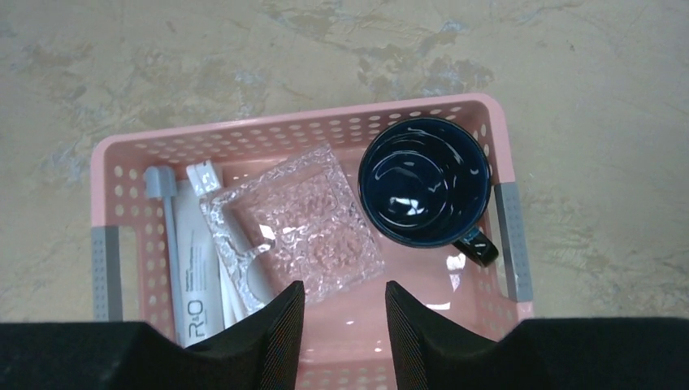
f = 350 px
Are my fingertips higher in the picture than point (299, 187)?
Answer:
no
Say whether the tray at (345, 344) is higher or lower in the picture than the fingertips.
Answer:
lower
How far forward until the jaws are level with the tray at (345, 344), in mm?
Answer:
61 millimetres
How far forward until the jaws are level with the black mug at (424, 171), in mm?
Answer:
136 millimetres
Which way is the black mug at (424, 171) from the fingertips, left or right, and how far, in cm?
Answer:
right by 6.2 centimetres
